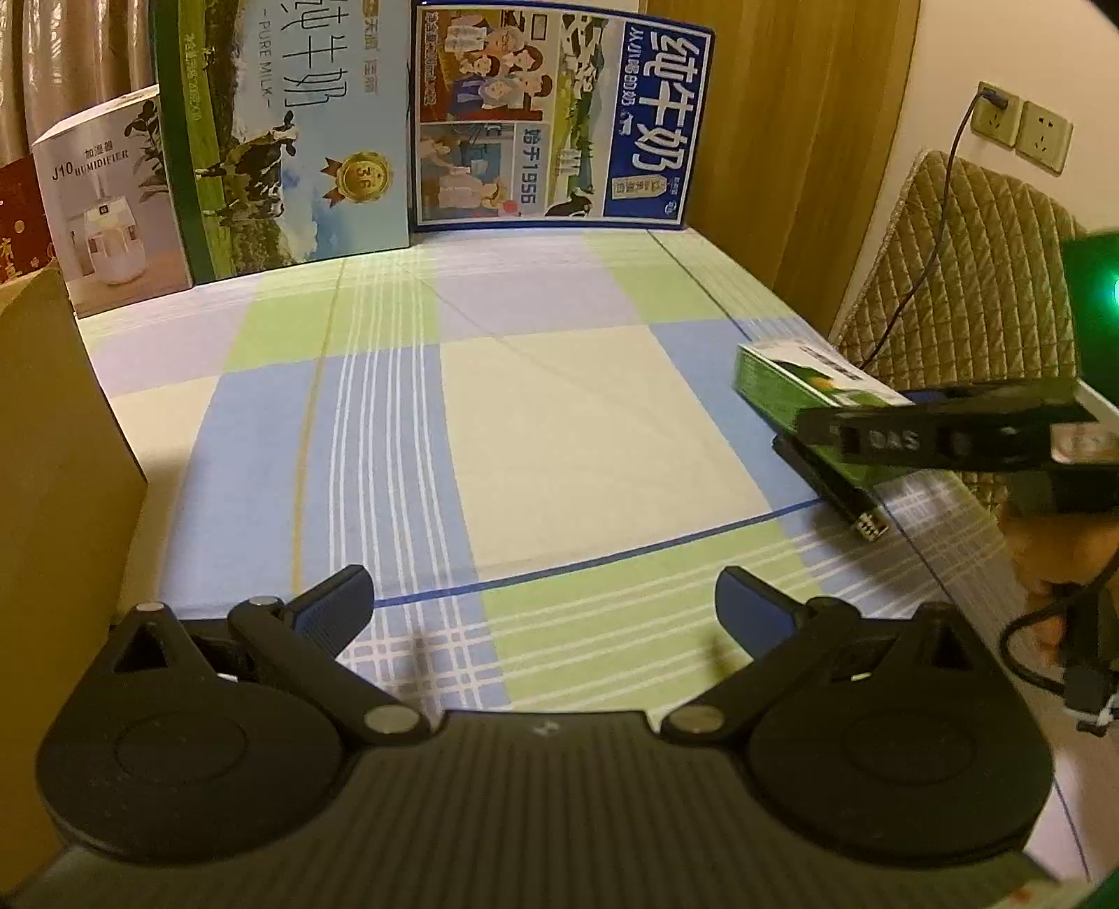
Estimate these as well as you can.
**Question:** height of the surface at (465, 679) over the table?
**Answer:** Approximately 0.0 cm.

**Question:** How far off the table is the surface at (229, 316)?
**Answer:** Approximately 0.0 cm.

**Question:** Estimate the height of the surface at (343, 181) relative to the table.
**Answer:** Approximately 7.0 cm.

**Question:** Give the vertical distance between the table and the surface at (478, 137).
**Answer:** Approximately 9.2 cm.

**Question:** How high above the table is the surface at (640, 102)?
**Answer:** Approximately 13.6 cm.

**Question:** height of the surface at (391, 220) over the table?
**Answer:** Approximately 2.9 cm.

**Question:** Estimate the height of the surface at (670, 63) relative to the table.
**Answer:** Approximately 18.3 cm.

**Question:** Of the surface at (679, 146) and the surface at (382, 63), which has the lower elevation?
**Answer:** The surface at (679, 146).

